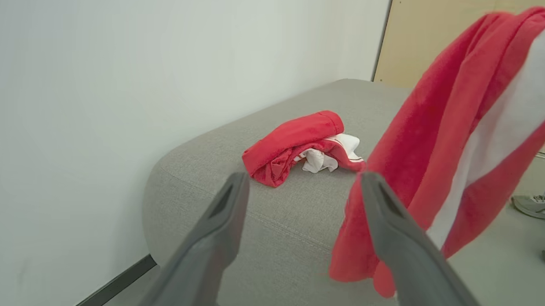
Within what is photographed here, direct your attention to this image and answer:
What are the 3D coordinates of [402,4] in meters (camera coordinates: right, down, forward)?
(0.782, -0.902, 1.572)

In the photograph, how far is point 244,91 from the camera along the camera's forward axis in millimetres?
763

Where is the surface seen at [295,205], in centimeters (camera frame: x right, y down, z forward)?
(3.5, 7.9, 42.9)

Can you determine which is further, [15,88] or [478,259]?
[478,259]

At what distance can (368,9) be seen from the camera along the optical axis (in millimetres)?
1316

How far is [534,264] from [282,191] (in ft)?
2.945

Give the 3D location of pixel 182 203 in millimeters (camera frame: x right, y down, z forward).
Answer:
(-149, 85, 500)

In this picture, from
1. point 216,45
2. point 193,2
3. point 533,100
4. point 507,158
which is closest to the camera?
point 533,100

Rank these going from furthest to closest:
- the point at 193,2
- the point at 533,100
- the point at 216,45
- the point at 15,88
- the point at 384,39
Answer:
the point at 384,39 > the point at 216,45 > the point at 193,2 > the point at 15,88 > the point at 533,100

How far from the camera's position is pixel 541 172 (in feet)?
4.153

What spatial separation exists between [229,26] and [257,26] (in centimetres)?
10.0

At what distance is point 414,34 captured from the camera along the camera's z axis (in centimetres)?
159.9

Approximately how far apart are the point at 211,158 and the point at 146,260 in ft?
1.117

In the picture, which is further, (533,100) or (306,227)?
(306,227)

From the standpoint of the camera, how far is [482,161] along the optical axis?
0.588 feet

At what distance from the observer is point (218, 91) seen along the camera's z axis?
0.683 m

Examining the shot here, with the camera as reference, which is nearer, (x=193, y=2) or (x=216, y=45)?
(x=193, y=2)

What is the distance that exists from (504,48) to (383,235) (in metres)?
0.156

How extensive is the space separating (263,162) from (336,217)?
13.8cm

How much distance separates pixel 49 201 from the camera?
0.474 metres

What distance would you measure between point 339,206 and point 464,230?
8.78 inches

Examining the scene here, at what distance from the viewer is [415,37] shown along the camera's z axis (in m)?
1.601

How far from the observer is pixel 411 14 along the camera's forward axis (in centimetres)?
156.5
